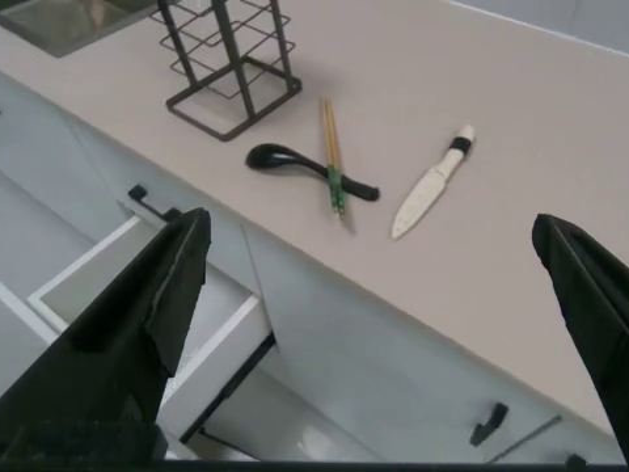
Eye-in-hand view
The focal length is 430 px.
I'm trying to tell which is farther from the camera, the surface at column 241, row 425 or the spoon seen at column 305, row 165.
The surface at column 241, row 425
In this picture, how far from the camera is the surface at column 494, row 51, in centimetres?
73.4 centimetres
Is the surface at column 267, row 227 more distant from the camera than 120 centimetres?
No
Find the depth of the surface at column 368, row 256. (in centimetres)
45.3 centimetres
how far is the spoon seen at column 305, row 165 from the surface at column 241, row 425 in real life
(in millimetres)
848 millimetres
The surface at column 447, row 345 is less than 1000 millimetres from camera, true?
Yes
